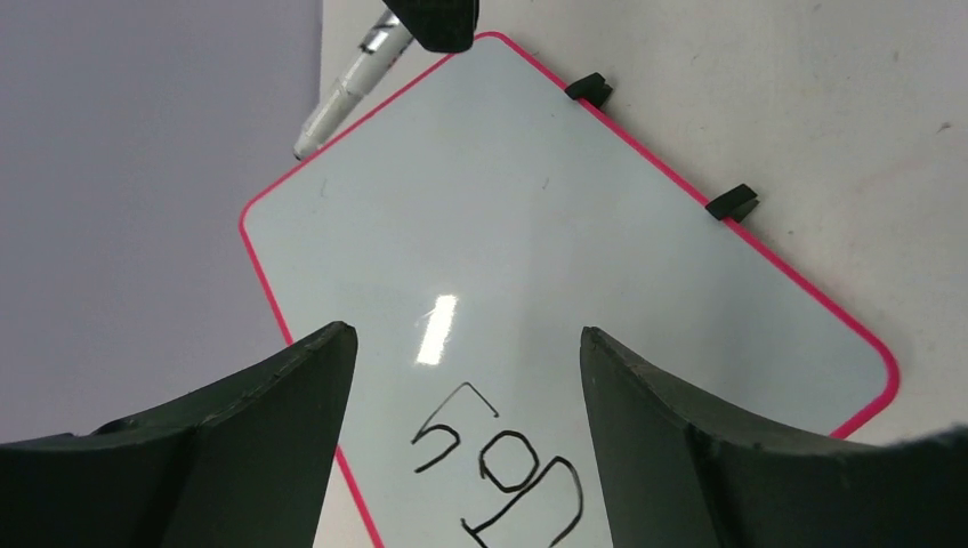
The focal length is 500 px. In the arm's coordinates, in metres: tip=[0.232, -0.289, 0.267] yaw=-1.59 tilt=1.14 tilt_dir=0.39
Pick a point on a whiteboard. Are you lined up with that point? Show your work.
Whiteboard: pixel (548, 228)
Where the gripper would land, going straight down: (690, 334)
Error right in the image: about -0.092 m
Error up in the image: about 0.074 m
Image right, in the arm's axes = (cos(yaw), sin(yaw)) = (cos(-1.59), sin(-1.59)) = (-0.019, -1.000)
Image up, in the arm's axes = (-sin(yaw), cos(yaw)) = (1.000, -0.019)
Move = error right * image right + error up * image up = -0.092 * (-0.019, -1.000) + 0.074 * (1.000, -0.019) = (0.076, 0.091) m
Target = tip + move = (0.232, -0.289) + (0.076, 0.091) = (0.308, -0.198) m
Length of the move = sqrt(0.076^2 + 0.091^2) = 0.119 m
Lined up (within 0.02 m)? 0.119 >= 0.02, so no
